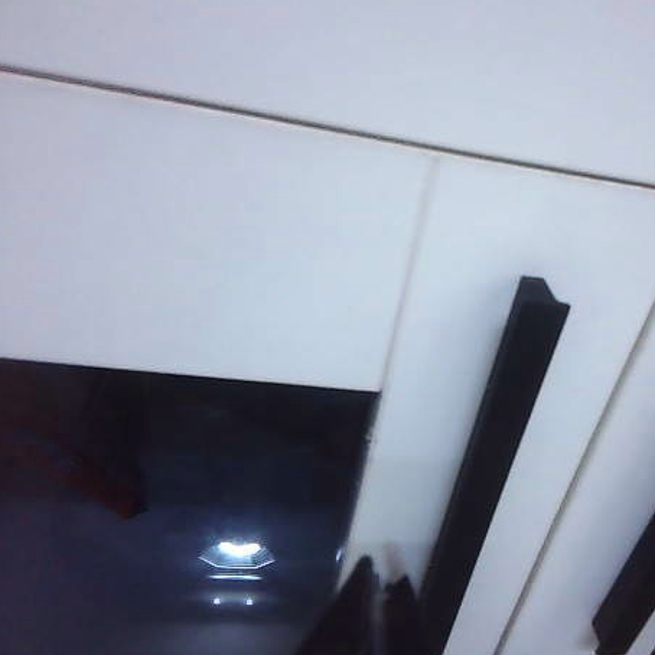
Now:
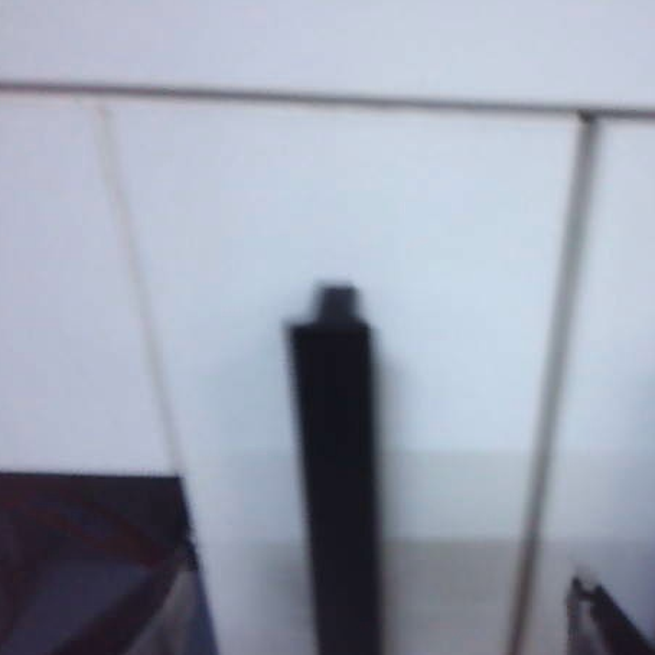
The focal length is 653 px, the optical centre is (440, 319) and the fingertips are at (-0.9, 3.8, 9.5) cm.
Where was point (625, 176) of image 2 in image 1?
out of view
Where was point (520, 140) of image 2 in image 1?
out of view
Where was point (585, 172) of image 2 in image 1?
out of view
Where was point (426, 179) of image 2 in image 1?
[607, 221]
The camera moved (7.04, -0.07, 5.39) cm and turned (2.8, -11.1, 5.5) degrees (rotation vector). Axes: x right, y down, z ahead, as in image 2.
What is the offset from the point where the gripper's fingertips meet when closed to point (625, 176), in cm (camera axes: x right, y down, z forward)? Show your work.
Match in image 1: out of view, so can't triangulate
Depth ≈ 9.8 cm
Right of the camera = (x - centre x) · depth / focal length = (625 - 440) · 9.8 / 653 = 2.8 cm
Down from the camera = (y - centre y) · depth / focal length = (176 - 319) · 9.8 / 653 = -2.1 cm
From the fingertips = (right, down, depth) - fingertips = (2.8, -2.1, 9.8) - (-0.9, 3.8, 9.5) = (3.7, -5.9, 0.3) cm
Between the fingers? no
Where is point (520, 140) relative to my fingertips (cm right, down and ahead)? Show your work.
Match in image 1: out of view, so can't triangulate
Depth ≈ 9.4 cm
Right of the camera = (x - centre x) · depth / focal length = (520 - 440) · 9.4 / 653 = 1.2 cm
Down from the camera = (y - centre y) · depth / focal length = (140 - 319) · 9.4 / 653 = -2.6 cm
From the fingertips = (right, down, depth) - fingertips = (1.2, -2.6, 9.4) - (-0.9, 3.8, 9.5) = (2.1, -6.4, -0.1) cm
Between the fingers? no
